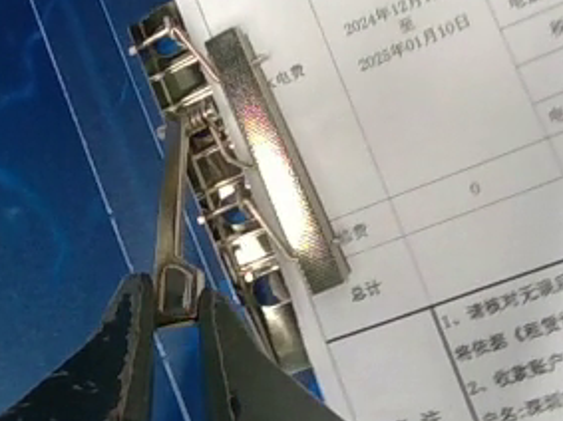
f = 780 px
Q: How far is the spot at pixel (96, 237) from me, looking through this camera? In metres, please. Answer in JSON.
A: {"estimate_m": 0.202}
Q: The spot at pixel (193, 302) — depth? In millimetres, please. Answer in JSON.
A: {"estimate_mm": 140}
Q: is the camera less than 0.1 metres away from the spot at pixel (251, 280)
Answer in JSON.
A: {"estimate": false}
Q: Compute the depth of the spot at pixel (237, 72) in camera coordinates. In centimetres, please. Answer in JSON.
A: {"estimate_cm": 19.2}
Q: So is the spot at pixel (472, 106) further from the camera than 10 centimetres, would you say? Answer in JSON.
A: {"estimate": true}
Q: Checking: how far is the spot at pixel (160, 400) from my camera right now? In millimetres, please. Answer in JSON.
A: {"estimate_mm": 195}
